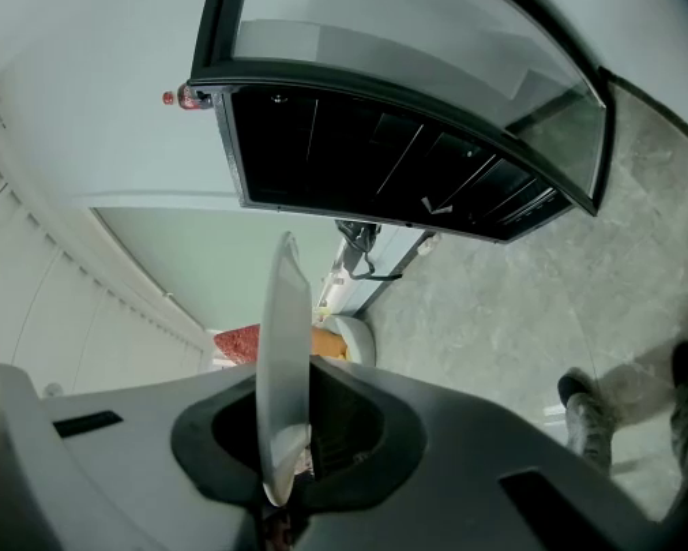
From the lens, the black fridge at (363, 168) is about 63 centimetres away.
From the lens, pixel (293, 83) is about 18 centimetres away.
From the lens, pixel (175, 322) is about 276 centimetres away.
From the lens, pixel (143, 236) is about 121 centimetres away.
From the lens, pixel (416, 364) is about 142 centimetres away.
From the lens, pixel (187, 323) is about 307 centimetres away.
